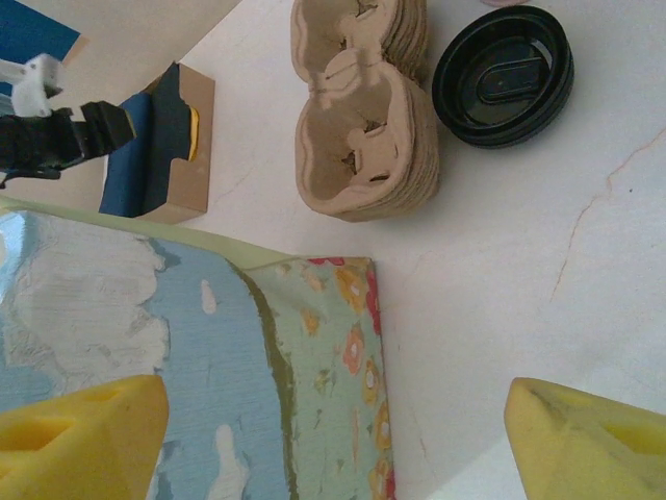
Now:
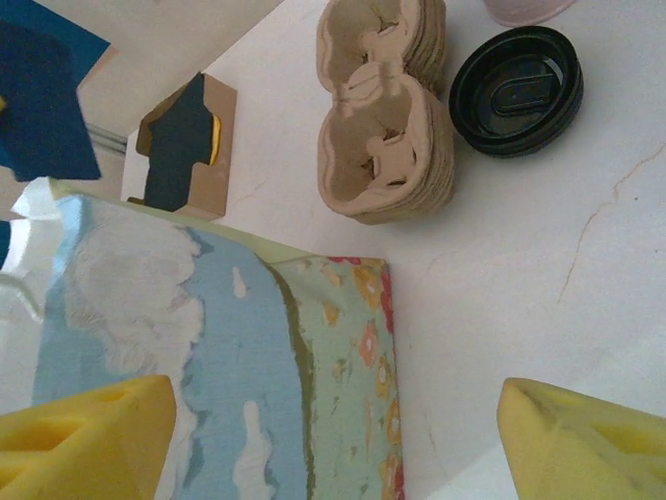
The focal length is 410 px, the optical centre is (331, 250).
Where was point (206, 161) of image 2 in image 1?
[185, 157]
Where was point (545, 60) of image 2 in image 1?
[533, 43]
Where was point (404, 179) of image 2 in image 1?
[387, 174]
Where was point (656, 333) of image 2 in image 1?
[652, 333]
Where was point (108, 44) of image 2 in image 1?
[78, 34]
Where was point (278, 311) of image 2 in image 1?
[252, 325]
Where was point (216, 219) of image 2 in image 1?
[196, 217]
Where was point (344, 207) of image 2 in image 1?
[325, 206]
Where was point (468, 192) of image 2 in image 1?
[455, 185]
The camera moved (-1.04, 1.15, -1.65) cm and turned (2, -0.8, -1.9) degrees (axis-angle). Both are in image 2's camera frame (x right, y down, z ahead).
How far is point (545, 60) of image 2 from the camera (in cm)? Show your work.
Same point in image 1: (533, 43)
Lens distortion: small
Corrected for the turn = (533, 43) rotated by (-2, 0.8, 1.9) degrees = (543, 66)
Disparity in y = 66 − 60 = 6 px, too small to triangulate
Estimated depth ≈ 29.7 cm
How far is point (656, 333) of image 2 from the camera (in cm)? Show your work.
Same point in image 1: (652, 333)
Lens distortion: small
Corrected for the turn = (652, 333) rotated by (-2, 0.8, 1.9) degrees = (661, 360)
Disparity in y = 360 − 333 = 27 px
Pixels from centre = 360 − 250 = 110 px
Depth = (focal length × move down − pixels from centre × move ahead) / disparity = (410 × 1.15 − 110 × (-1.65)) / 27 = (471.5 − (-181.5)) / 27 = 653 / 27 = 24.2 cm
